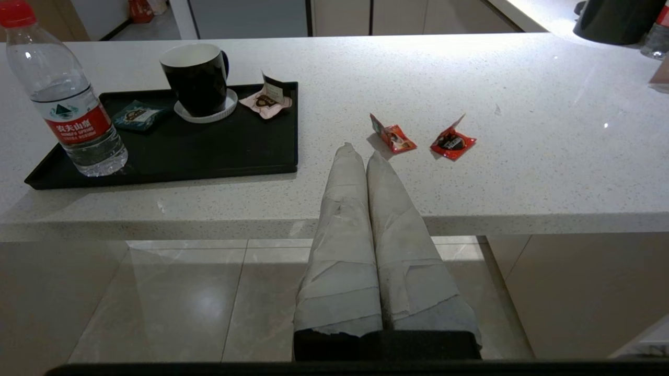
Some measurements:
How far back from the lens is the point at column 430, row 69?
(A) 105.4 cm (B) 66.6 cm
(B) 66.6 cm
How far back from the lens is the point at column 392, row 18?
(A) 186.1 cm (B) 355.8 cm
(A) 186.1 cm
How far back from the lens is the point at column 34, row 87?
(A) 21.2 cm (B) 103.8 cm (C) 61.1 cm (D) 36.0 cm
(D) 36.0 cm
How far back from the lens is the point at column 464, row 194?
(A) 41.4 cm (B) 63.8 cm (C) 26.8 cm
(A) 41.4 cm
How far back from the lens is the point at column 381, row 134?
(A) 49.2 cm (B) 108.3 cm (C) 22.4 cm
(A) 49.2 cm
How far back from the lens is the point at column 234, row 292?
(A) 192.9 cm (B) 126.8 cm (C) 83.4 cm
(B) 126.8 cm
